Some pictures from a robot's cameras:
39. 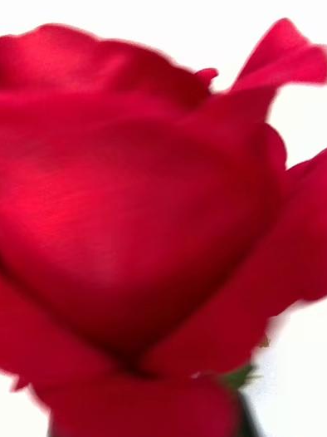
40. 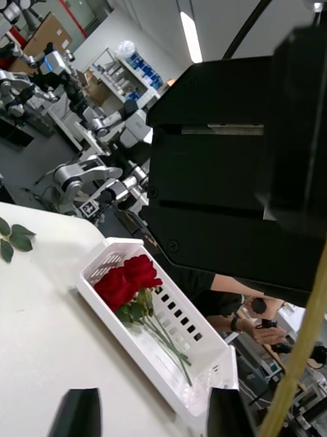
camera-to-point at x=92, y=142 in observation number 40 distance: 309.2 centimetres
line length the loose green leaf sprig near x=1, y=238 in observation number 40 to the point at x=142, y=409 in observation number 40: 36.2 centimetres
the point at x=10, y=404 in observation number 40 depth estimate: 31.9 centimetres
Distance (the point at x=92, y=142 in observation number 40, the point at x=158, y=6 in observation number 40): 309.0 centimetres
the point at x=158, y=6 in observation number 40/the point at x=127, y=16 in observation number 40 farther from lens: the point at x=127, y=16 in observation number 40
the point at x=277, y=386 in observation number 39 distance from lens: 11.5 centimetres
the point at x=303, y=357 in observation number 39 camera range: 11.5 centimetres
